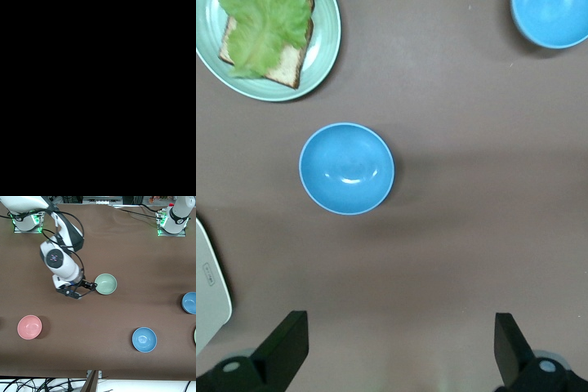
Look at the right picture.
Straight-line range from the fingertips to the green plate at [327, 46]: 41.1 cm.
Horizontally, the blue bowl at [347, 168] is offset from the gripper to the left.
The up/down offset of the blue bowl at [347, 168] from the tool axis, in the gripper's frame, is 8.1 cm up.
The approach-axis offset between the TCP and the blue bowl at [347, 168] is 32.7 cm.
